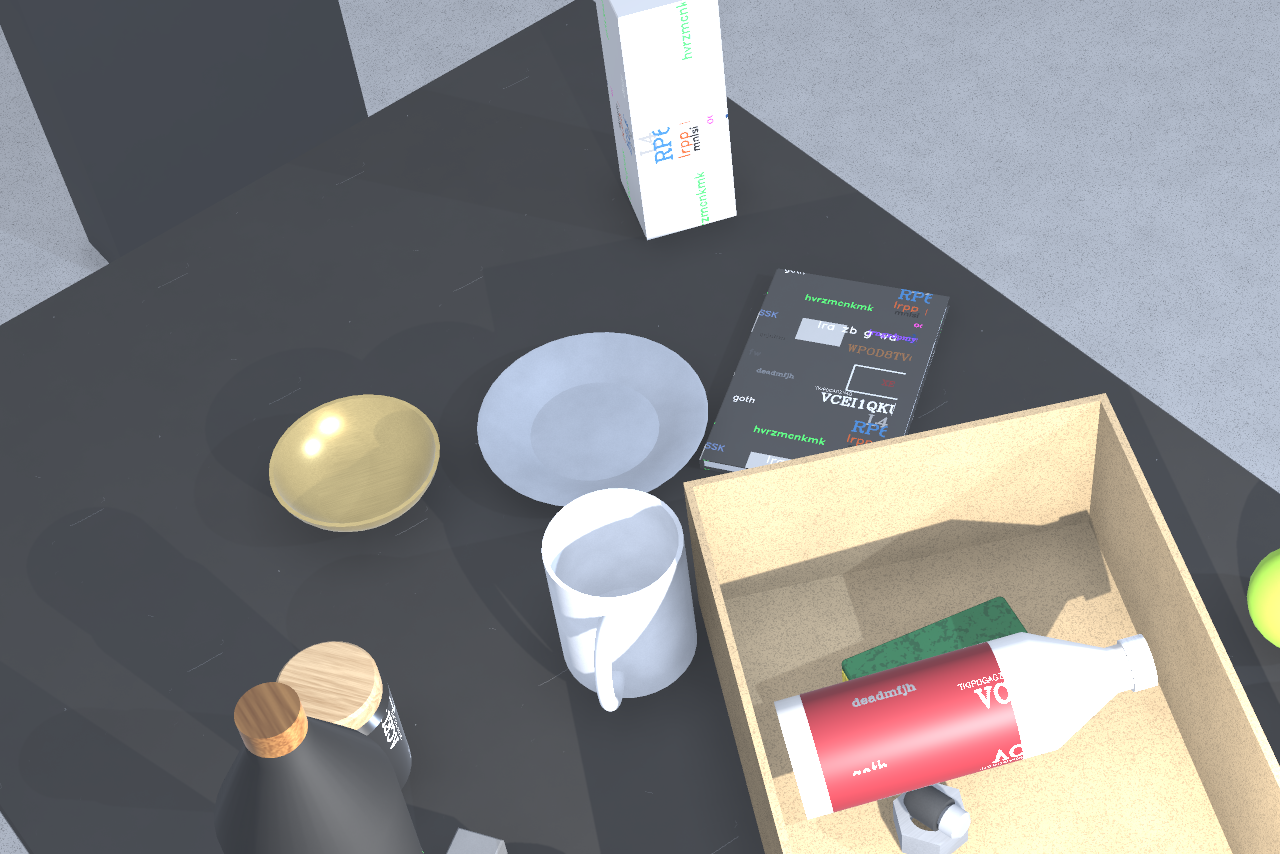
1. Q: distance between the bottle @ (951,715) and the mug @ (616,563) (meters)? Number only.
0.3
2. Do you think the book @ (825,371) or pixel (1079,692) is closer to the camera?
pixel (1079,692)
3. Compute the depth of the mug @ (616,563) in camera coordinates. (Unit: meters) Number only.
1.3
